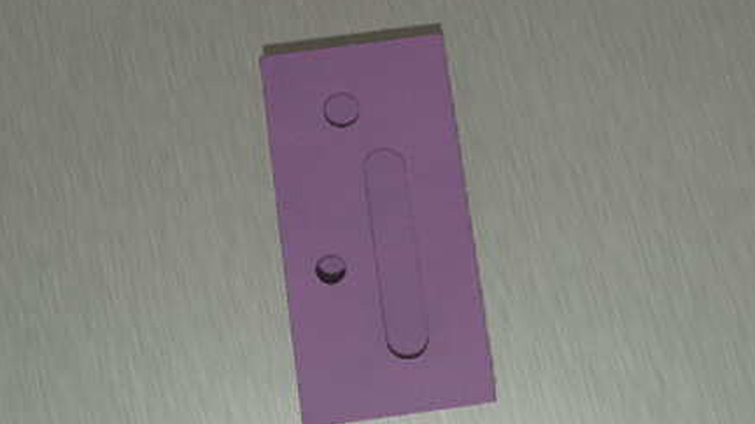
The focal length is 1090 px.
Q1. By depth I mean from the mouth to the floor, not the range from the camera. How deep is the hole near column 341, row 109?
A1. 0.5 centimeters

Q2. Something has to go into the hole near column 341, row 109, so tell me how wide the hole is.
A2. 1.5 centimeters

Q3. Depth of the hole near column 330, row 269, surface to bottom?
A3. 1.1 centimeters

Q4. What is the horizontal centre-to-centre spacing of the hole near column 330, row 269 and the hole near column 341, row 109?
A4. 6.7 centimeters

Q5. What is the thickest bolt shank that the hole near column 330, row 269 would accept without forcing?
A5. 1.3 centimeters

